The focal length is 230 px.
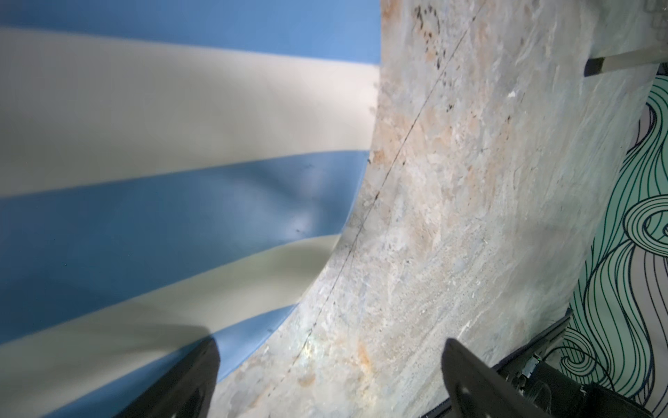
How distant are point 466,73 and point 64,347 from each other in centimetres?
21.6

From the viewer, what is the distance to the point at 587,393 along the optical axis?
33.5cm

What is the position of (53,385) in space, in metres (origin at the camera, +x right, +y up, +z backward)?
(-0.082, -0.047, -0.069)

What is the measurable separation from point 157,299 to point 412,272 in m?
0.146

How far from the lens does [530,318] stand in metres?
0.373

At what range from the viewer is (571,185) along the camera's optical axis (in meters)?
0.321

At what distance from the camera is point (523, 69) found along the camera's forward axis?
181mm

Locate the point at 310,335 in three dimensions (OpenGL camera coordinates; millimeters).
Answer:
(-10, -62, -128)

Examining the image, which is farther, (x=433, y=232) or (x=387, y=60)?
(x=433, y=232)

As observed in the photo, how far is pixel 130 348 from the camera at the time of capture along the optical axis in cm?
7.8

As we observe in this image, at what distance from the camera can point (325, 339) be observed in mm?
136

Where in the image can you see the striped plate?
(162, 188)

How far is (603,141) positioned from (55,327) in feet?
1.909

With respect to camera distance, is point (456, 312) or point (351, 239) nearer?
point (351, 239)

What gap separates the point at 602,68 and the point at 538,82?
11.3cm

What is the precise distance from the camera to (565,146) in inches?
10.76

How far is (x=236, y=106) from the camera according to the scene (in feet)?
0.247

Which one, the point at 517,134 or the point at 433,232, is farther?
the point at 517,134
